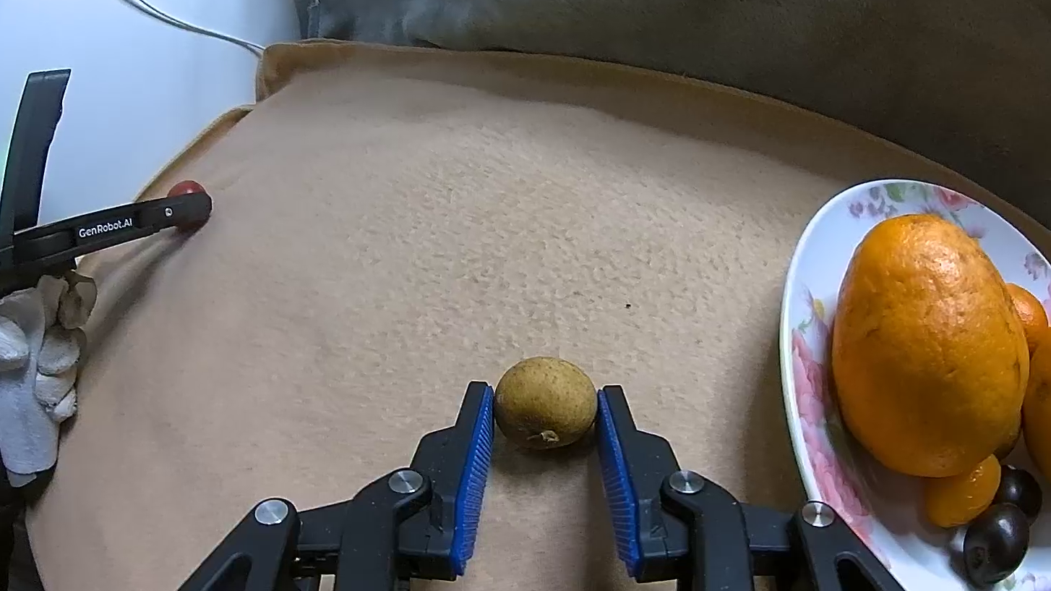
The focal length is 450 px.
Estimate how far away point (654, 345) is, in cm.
14.3
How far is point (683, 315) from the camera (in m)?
0.149
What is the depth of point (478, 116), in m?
0.240
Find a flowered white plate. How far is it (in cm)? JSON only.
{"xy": [812, 377], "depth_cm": 10.3}
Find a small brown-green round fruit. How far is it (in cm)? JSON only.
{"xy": [546, 401], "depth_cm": 11.2}
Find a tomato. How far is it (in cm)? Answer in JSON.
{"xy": [183, 186], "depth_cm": 22.0}
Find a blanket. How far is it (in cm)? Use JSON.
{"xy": [463, 232], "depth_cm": 18.6}
